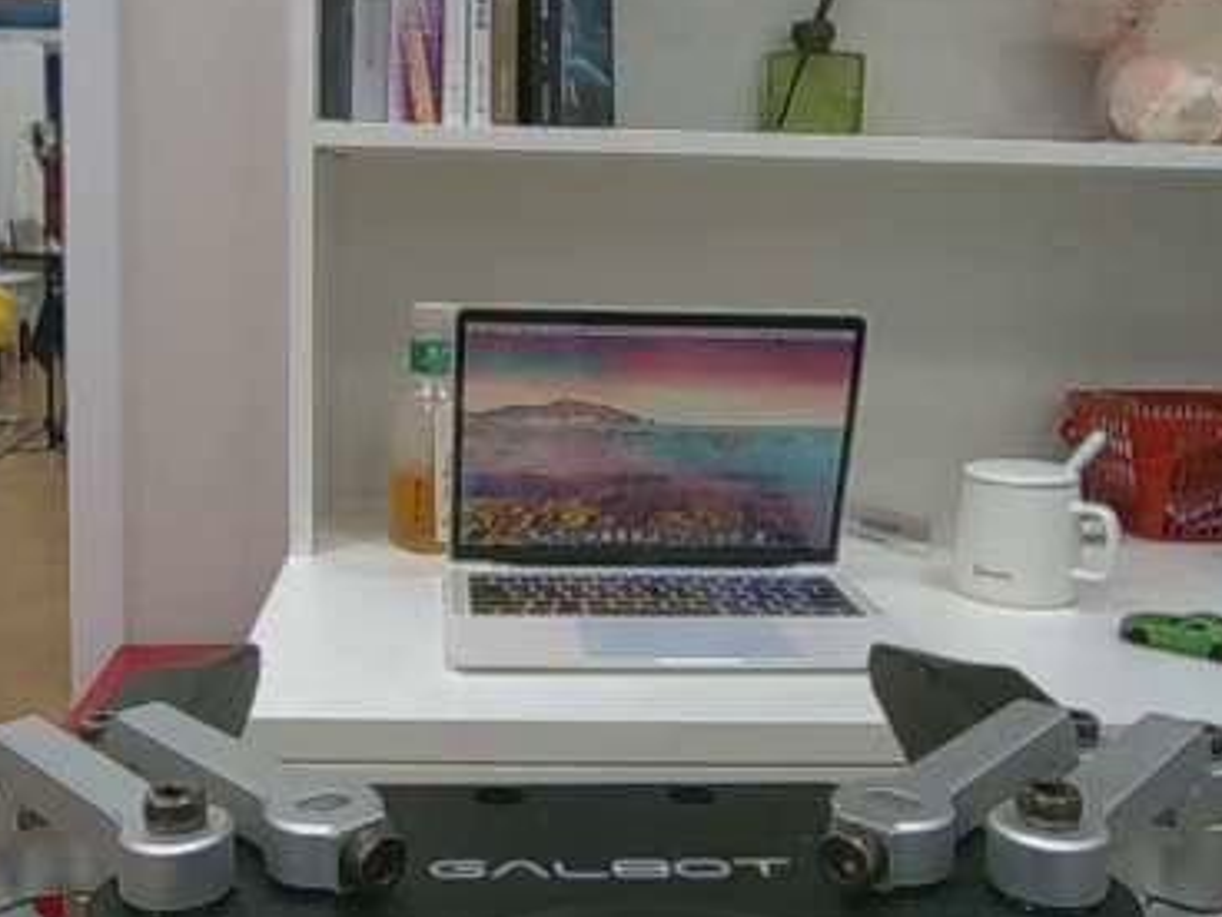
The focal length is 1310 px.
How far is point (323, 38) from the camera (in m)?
1.046
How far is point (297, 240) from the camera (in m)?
1.007
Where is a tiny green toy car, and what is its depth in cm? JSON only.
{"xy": [1207, 636], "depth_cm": 83.5}
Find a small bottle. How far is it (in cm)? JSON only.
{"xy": [423, 387], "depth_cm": 103.7}
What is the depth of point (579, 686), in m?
0.771
